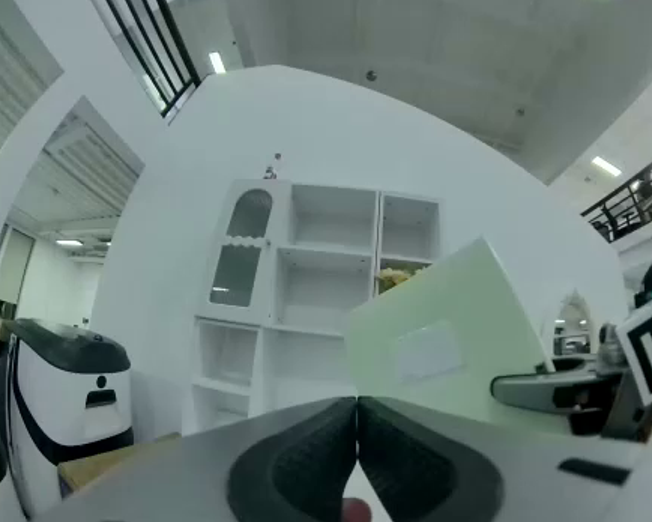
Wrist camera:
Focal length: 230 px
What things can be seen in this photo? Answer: White shelving, pale green panel, black railings, ceiling lights, white-and-black machine
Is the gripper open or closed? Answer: The gripper looks closed, with its two dark fingertips meeting.
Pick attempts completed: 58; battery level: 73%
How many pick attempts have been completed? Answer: 58 pick attempts have been completed.
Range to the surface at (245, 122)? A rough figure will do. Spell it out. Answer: one thousand six hundred thirty millimetres
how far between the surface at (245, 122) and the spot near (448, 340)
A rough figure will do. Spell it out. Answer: one thousand nine hundred ninety-seven millimetres
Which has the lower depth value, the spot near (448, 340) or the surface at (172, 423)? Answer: the spot near (448, 340)
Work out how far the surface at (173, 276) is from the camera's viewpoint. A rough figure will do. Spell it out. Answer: one thousand two hundred fourteen millimetres
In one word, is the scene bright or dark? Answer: Bright
